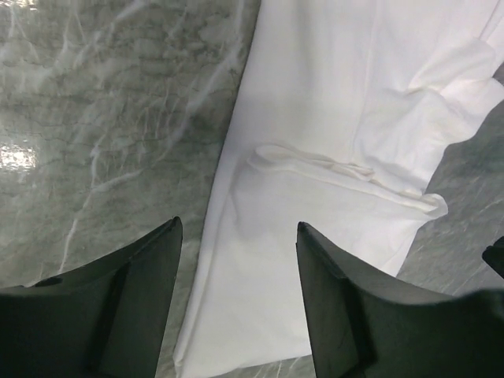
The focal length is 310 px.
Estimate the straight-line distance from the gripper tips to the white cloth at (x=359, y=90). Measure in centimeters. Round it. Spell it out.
fifteen centimetres
